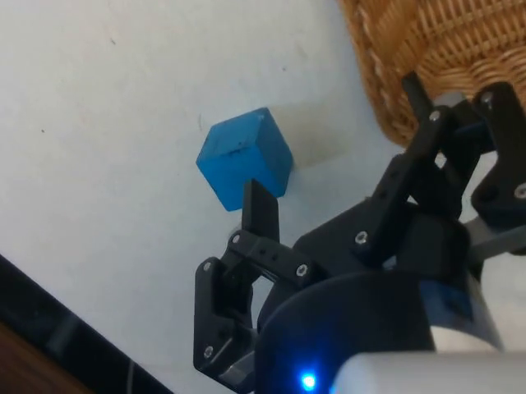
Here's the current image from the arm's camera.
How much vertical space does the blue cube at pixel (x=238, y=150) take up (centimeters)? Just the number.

5.1

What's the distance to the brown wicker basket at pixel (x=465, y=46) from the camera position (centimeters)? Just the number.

30.6

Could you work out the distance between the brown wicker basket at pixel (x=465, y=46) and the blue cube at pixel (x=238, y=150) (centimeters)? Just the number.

15.5

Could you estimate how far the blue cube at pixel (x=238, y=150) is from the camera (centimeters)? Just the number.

33.9

